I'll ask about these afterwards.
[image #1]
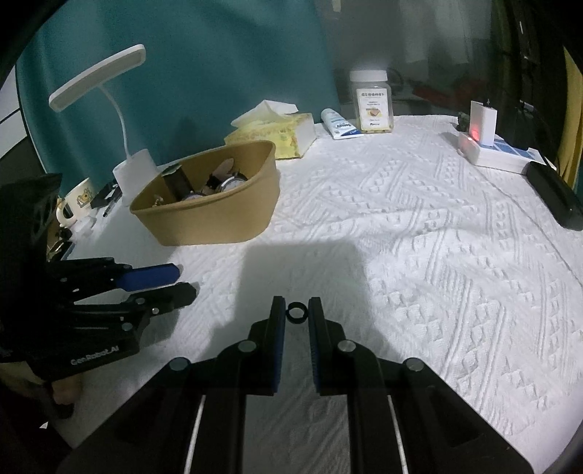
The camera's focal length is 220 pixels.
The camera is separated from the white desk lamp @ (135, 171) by 35.2 cm.
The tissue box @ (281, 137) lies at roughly 28.2 cm from the camera.
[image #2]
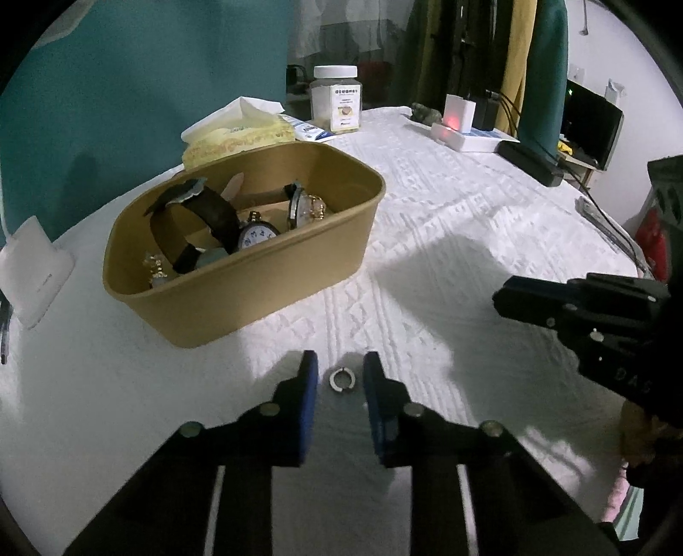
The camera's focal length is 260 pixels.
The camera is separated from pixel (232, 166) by 17.3 cm.
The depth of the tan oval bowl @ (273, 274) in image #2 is 12.3 cm.
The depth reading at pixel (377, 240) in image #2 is 19.2 cm.
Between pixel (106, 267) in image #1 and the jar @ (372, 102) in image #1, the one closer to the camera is pixel (106, 267) in image #1.
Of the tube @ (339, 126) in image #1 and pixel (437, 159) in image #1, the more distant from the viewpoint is the tube @ (339, 126) in image #1.
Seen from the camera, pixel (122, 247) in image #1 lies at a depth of 24.6 cm.
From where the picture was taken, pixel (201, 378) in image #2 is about 12.1 cm away.
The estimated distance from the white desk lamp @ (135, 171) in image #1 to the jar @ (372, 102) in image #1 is 46.3 cm.
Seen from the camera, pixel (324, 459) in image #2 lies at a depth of 10.0 cm.
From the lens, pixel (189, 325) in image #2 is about 11.7 cm away.
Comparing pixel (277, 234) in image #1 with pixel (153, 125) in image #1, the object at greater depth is pixel (153, 125) in image #1.
